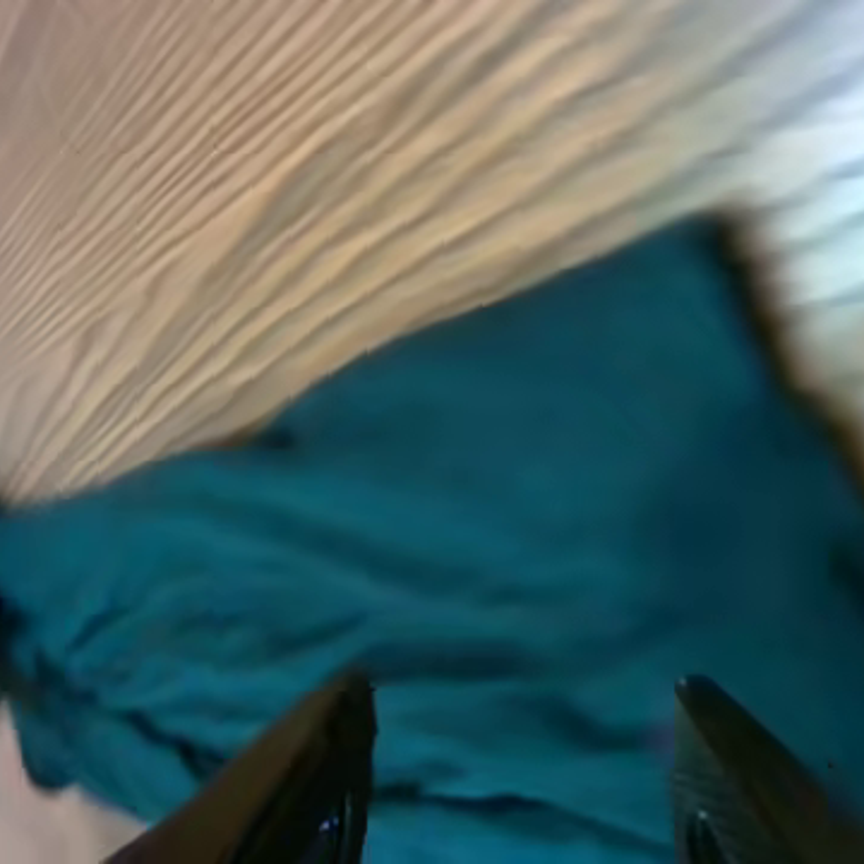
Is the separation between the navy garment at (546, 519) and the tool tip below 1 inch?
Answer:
no
